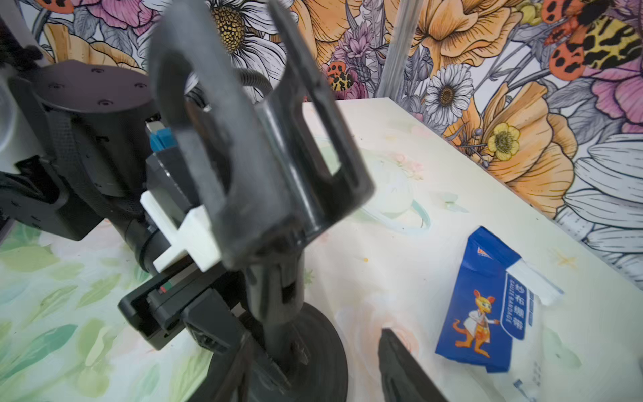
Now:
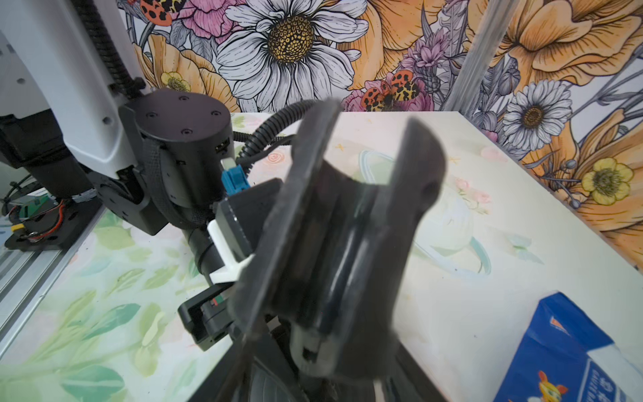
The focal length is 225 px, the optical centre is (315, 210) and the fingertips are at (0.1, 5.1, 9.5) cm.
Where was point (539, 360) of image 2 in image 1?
[473, 283]
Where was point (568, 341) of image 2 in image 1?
[491, 263]
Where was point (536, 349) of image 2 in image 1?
[470, 274]
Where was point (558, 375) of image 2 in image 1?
[487, 289]
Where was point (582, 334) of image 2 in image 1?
[500, 256]
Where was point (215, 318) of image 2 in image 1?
[165, 304]
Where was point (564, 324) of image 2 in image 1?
[487, 251]
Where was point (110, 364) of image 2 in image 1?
[45, 396]
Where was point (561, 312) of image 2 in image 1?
[484, 242]
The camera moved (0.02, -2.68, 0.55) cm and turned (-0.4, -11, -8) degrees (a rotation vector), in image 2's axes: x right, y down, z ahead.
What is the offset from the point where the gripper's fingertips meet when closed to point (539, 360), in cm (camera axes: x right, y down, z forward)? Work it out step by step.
In image 1: (473, 283)
Lens distortion: small, but non-square pixels can throw off triangulation
Depth ≈ 18.9 cm
Right of the camera ≈ 18.8 cm
Down from the camera ≈ 11.8 cm
Offset = (right, down, depth) - fingertips = (18.8, 11.8, 18.9) - (0.1, 5.1, 9.5) = (18.7, 6.7, 9.4) cm
Is that point where the fingertips would close? no
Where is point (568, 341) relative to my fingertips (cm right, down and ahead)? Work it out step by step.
In image 1: (491, 263)
Lens distortion: small, but non-square pixels can throw off triangulation
Depth ≈ 19.6 cm
Right of the camera ≈ 22.1 cm
Down from the camera ≈ 10.6 cm
Offset = (right, down, depth) - fingertips = (22.1, 10.6, 19.6) - (0.1, 5.1, 9.5) = (22.0, 5.5, 10.1) cm
Is that point where the fingertips would close? no
